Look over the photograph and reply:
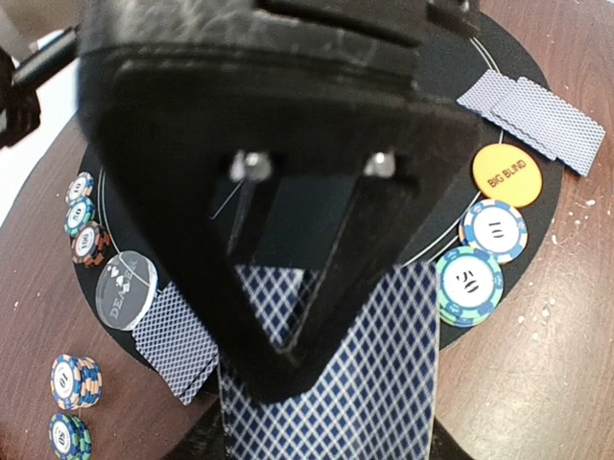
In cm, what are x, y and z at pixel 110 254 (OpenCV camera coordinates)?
(-17.2, 1.3, 23.4)

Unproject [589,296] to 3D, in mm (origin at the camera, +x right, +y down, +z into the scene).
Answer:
(166, 35, 145)

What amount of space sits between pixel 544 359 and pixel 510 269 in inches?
2.22

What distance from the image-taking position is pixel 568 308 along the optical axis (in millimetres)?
147

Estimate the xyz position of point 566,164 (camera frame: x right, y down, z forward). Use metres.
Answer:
(0.174, -0.052, 0.174)

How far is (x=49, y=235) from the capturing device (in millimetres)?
274

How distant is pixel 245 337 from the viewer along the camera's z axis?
2.30 inches

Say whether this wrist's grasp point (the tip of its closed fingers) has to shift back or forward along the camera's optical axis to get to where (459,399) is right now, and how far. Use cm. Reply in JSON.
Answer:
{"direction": "forward", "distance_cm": 5.3}

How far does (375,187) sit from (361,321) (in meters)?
0.031

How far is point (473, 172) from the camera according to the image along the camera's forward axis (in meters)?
0.188

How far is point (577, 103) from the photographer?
0.195m

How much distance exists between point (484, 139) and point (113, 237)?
30.3cm

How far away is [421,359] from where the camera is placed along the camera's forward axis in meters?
0.063

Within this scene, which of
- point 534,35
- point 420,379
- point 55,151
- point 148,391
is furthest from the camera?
point 55,151

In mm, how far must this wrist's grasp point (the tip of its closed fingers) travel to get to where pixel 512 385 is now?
119

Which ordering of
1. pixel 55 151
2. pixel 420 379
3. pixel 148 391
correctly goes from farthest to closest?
pixel 55 151 → pixel 148 391 → pixel 420 379

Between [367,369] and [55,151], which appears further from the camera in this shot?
[55,151]

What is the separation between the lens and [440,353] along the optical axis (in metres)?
0.158

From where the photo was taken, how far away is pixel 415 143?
0.049 metres

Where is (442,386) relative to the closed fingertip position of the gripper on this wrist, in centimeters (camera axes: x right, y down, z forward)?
(6.6, 2.5, 5.8)

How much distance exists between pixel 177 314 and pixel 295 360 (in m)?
0.152

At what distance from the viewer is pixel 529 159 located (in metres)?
0.180

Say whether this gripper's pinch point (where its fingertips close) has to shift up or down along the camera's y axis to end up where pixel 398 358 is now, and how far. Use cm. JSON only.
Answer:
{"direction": "up", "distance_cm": 2.7}

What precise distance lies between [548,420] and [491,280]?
0.294 feet

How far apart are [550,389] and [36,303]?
1.418ft

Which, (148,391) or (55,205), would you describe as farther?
(55,205)

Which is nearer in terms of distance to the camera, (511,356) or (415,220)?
(415,220)
